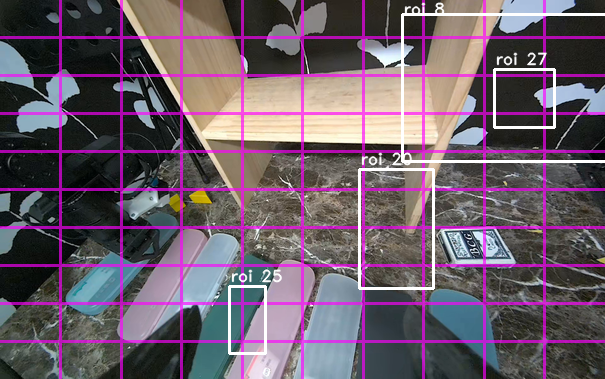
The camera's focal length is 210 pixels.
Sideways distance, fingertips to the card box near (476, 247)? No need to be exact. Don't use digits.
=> Three hundred one millimetres to the right
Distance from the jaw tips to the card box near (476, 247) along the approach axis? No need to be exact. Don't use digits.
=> Two hundred twenty-eight millimetres
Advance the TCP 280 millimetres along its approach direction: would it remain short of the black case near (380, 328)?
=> No
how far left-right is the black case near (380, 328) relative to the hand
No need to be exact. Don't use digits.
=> One hundred nineteen millimetres to the right
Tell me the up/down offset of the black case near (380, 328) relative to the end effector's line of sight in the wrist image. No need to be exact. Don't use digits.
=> Two hundred fifteen millimetres down
